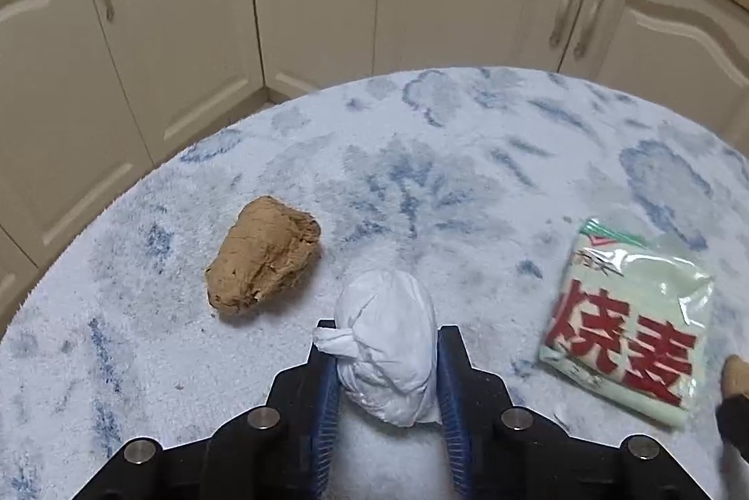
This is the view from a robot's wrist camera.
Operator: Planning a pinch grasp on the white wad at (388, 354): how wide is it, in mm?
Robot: The white wad at (388, 354): about 30 mm.
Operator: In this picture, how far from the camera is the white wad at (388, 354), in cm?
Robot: I'd say 10.5 cm.
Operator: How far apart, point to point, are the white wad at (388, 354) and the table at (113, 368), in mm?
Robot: Approximately 103 mm.
